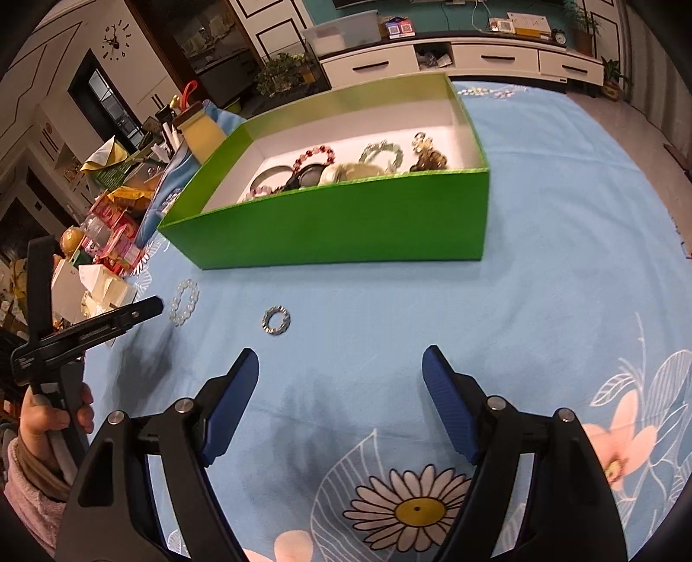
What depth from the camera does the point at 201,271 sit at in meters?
0.266

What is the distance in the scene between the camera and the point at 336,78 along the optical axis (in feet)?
4.554

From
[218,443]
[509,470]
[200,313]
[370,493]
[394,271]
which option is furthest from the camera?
[200,313]

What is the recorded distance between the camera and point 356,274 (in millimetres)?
194

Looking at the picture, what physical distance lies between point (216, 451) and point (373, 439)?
92 millimetres

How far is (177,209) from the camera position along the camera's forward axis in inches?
9.18

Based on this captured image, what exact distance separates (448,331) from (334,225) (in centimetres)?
9.6

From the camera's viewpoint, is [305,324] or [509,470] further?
[305,324]

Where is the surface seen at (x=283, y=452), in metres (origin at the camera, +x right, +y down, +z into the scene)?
(-0.036, 0.106, 0.137)

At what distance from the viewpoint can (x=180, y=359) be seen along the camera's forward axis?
0.207 metres

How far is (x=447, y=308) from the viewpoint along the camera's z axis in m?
0.156

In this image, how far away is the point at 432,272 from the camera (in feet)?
0.568

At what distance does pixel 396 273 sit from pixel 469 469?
0.135m

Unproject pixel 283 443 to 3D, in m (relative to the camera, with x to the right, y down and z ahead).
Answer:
(-0.037, 0.101, 0.141)

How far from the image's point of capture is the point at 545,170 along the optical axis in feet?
0.607

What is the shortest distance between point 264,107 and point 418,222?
6.090 feet

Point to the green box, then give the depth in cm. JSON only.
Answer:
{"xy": [346, 229], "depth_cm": 16.7}

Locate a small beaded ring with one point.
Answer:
(276, 320)

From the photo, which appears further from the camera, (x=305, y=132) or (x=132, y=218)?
(x=132, y=218)
